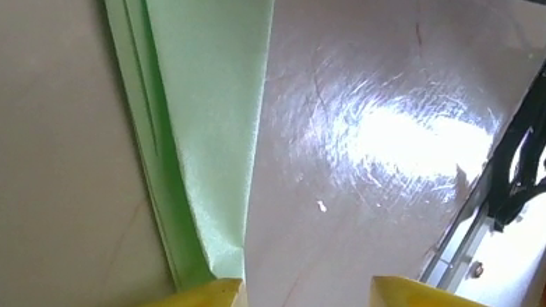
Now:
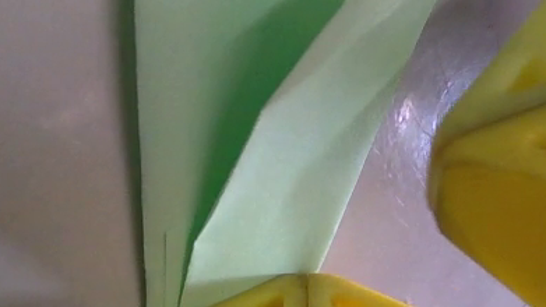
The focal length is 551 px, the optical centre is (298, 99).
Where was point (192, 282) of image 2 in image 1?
moved
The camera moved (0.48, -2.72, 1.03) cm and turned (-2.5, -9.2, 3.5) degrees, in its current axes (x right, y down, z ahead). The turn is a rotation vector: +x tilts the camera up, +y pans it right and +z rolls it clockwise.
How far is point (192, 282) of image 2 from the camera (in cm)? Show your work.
In image 1: it moved, so can't triangulate
Depth ≈ 7.5 cm
